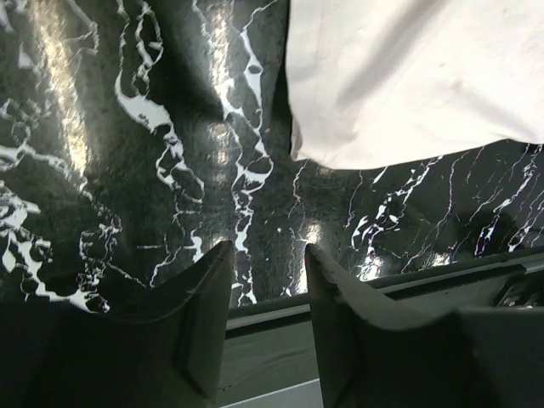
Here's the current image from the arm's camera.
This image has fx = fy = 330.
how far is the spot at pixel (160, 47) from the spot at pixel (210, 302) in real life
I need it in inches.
My estimate is 5.2 inches.
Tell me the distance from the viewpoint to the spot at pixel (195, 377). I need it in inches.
It's roughly 3.4 inches from the lens.
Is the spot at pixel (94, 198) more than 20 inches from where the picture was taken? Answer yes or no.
No.
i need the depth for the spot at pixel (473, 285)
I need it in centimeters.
Its depth is about 41.9 centimeters.
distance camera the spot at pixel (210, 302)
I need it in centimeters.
It's about 10.4 centimeters away.
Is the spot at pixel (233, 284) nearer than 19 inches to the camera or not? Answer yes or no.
Yes.
